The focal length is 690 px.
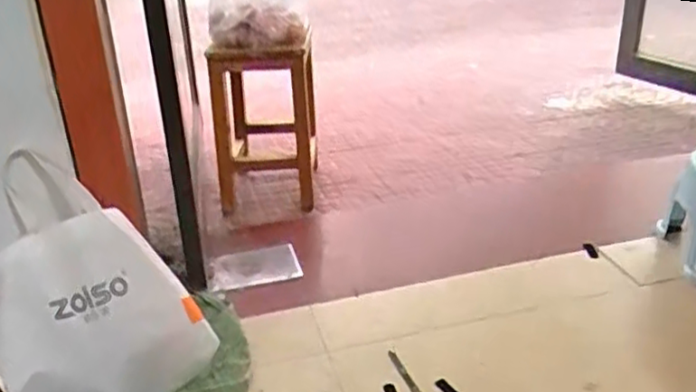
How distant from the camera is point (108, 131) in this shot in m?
0.92

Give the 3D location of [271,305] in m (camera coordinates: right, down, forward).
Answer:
(-0.137, 0.198, 1.233)

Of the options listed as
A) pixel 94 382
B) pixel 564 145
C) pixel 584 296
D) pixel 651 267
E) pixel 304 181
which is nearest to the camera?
pixel 94 382

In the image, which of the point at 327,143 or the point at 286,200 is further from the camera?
the point at 327,143

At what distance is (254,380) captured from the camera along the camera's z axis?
1.09 m

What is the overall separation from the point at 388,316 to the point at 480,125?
1046 mm

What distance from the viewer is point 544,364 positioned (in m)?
1.00

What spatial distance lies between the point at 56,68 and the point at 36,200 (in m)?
0.19

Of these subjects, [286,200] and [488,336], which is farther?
[286,200]

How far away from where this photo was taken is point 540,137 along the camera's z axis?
1.87m

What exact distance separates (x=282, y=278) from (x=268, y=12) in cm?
52.5

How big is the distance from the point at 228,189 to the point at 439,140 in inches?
22.23

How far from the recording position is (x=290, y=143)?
1759mm

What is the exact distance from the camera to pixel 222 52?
4.410 feet

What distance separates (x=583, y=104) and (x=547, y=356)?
3.835 feet

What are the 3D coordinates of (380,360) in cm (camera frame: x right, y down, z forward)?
(5.3, 26.3, 109.0)

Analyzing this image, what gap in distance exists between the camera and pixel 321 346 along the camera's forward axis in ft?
3.73

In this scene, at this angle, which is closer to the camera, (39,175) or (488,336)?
(39,175)

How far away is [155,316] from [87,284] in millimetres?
98

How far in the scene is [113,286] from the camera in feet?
2.96

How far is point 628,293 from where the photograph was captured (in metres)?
1.25

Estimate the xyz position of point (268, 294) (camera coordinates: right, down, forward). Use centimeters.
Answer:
(-14.4, 17.7, 123.7)

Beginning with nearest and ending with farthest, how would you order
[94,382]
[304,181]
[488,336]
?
[94,382]
[488,336]
[304,181]
